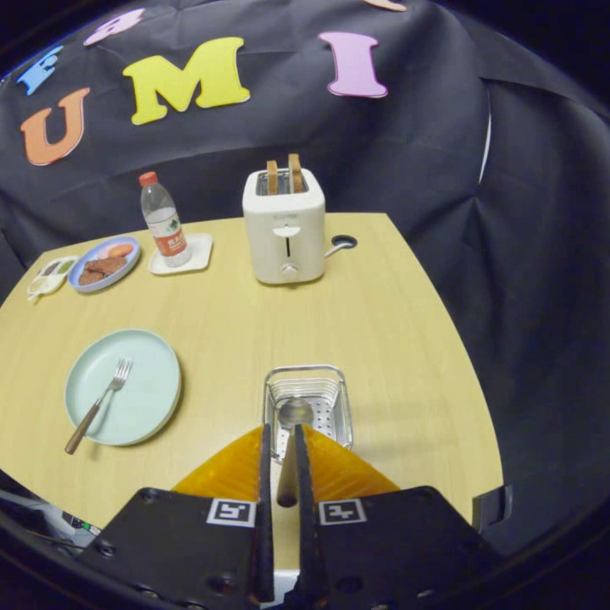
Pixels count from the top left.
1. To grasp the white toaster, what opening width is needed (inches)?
4.5 inches or so.
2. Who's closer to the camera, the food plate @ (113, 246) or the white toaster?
The white toaster is nearer.
